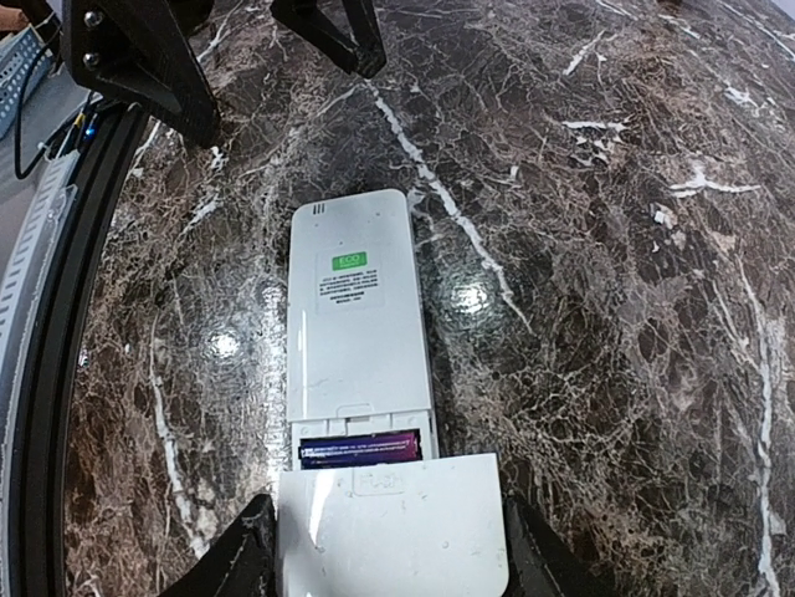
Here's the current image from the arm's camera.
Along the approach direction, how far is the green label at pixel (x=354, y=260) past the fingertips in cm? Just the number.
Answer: 10.4
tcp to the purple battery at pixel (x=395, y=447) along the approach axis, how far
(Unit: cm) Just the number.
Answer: 4.4
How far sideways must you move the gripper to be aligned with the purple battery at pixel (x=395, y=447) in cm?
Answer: right 0.3
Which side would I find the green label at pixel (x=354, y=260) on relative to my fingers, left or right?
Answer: left
